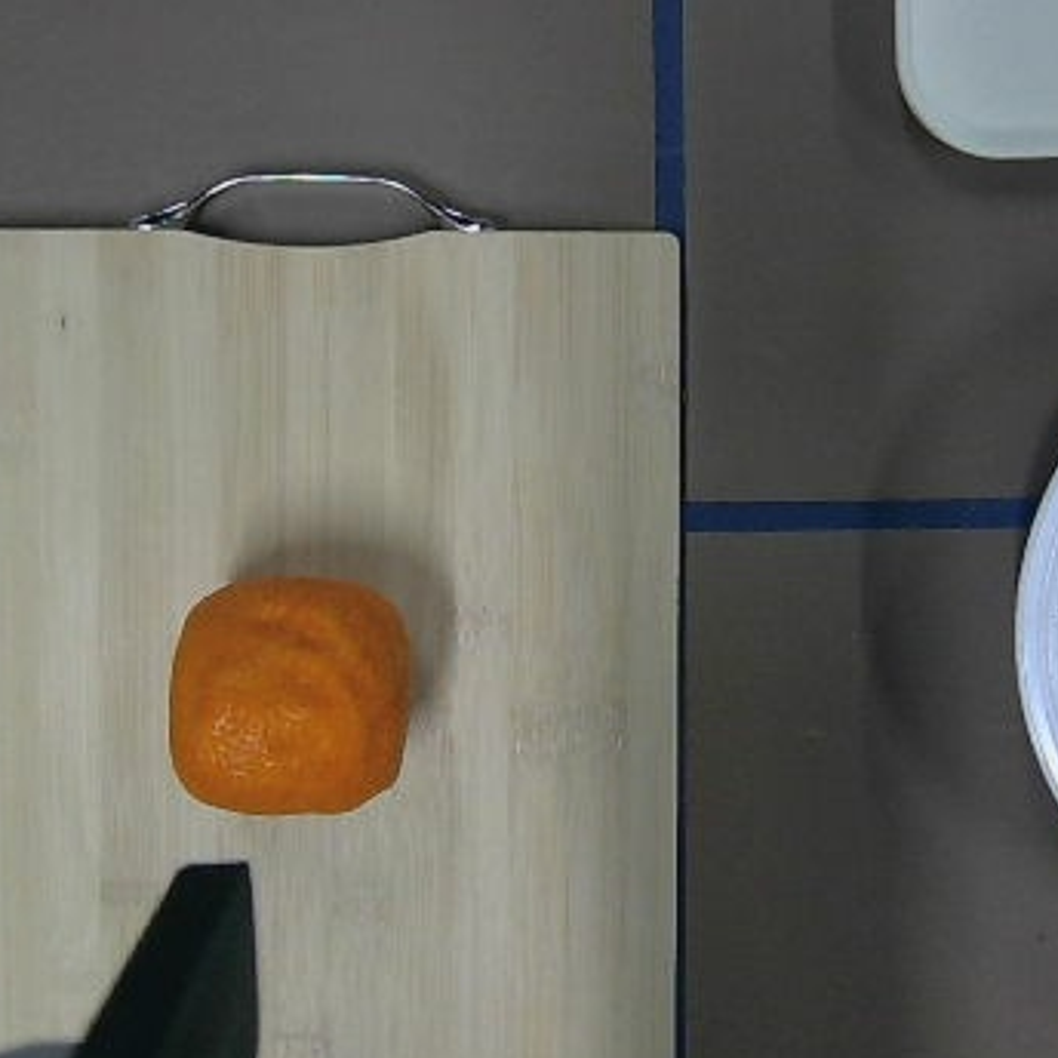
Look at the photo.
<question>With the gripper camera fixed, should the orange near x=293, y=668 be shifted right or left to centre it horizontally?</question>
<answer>right</answer>
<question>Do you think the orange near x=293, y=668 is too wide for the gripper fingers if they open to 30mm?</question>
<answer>yes</answer>
